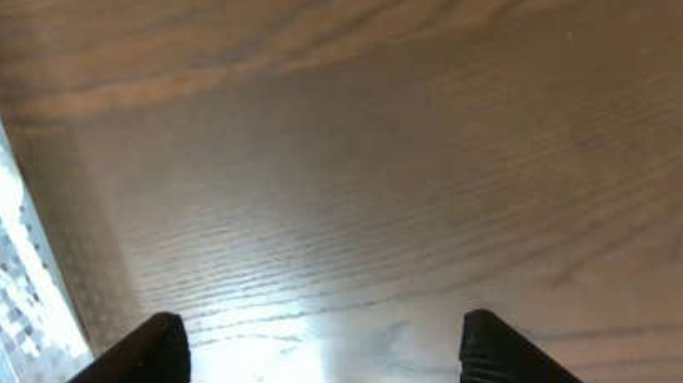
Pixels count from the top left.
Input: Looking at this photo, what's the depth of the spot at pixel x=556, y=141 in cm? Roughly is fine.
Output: 35 cm
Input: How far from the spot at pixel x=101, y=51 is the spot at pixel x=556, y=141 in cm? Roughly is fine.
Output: 30 cm
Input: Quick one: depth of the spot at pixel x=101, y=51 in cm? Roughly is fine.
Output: 34 cm
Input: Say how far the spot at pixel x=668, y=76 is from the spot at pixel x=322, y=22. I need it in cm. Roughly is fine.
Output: 22 cm
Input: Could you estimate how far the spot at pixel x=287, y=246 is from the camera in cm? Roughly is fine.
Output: 37 cm
